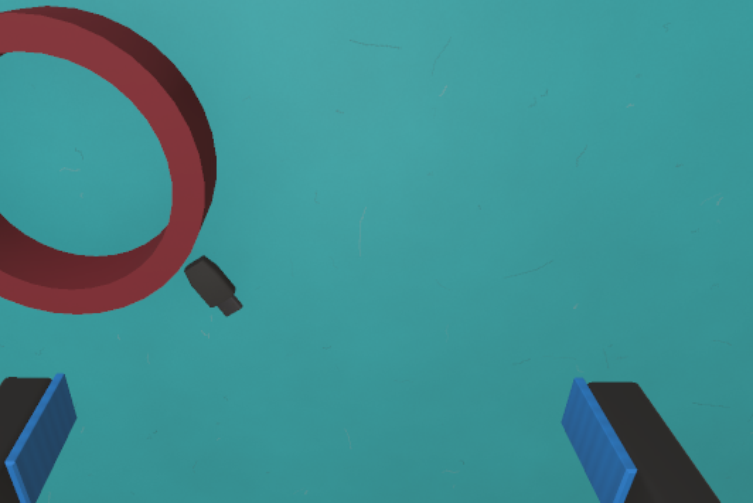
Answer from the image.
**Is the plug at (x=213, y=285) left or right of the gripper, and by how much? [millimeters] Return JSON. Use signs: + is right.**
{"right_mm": -37}

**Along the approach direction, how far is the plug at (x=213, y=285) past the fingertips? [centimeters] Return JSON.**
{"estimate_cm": 9.0}

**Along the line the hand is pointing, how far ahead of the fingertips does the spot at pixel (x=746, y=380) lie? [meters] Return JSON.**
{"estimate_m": 0.095}

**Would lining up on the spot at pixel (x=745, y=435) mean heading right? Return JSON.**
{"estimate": true}

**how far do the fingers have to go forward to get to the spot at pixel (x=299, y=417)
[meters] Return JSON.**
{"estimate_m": 0.094}

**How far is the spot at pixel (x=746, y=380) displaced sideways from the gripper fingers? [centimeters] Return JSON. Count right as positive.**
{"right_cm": 17.5}

